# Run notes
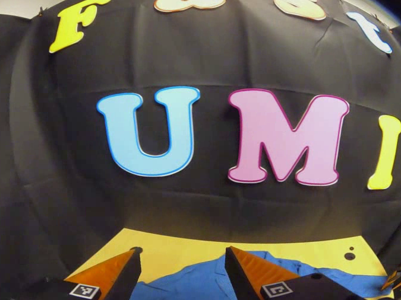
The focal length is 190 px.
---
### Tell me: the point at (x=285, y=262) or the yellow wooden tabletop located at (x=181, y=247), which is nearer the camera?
The point at (x=285, y=262)

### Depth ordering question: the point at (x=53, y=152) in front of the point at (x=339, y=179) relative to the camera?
No

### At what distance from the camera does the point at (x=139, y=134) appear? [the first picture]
58.3cm

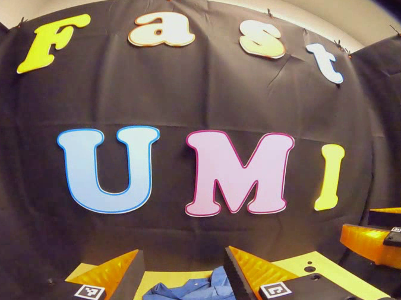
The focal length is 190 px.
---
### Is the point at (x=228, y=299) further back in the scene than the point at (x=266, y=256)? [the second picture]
No

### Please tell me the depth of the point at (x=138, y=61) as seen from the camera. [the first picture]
52.5cm

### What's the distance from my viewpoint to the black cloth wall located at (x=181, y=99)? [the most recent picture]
57.8cm

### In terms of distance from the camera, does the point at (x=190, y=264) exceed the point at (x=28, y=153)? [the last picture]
Yes

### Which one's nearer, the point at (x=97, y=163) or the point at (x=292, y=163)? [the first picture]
The point at (x=292, y=163)

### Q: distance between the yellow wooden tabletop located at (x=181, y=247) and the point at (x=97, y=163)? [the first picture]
49.7cm

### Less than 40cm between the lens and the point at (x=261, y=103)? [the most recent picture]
No

